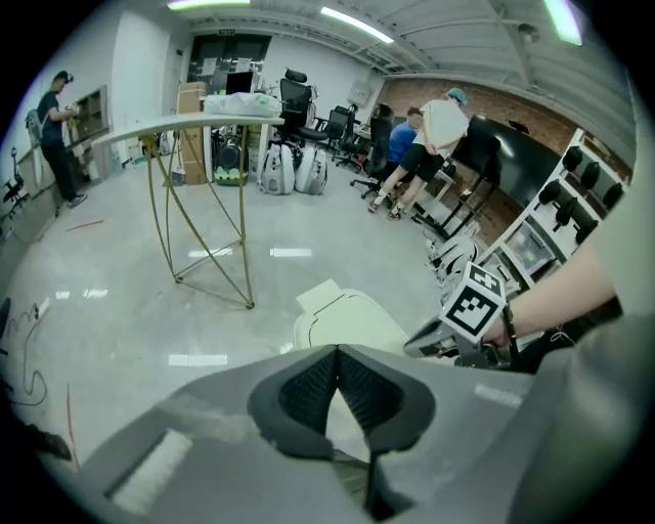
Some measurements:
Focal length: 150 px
5000 mm — is pixel column 424, row 212 closer than that to the camera? Answer: yes
250 mm — is pixel column 264, row 321 closer than that to the camera? Answer: no
620 mm — is pixel column 207, row 146 closer than that to the camera? Answer: no
